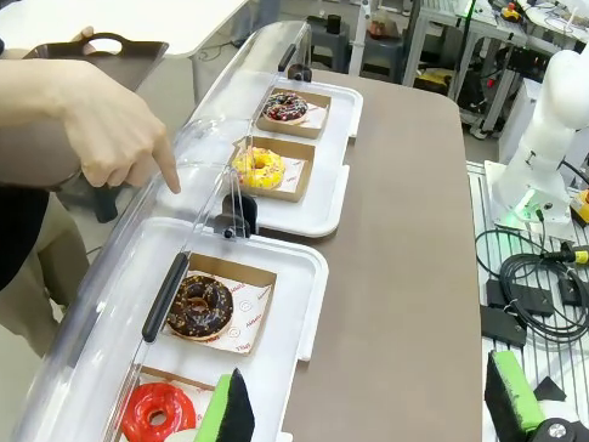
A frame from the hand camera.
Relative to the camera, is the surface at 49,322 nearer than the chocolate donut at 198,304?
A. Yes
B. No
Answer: B. No
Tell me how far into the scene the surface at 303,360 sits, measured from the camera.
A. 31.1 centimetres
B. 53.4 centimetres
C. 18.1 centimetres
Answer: B. 53.4 centimetres
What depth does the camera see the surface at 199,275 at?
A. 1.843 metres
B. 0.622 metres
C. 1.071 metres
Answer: B. 0.622 metres
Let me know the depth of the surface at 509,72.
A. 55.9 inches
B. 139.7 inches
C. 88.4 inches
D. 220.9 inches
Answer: C. 88.4 inches
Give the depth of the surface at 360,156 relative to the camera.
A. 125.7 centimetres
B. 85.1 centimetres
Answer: B. 85.1 centimetres
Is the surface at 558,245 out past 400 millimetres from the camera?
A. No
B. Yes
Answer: B. Yes
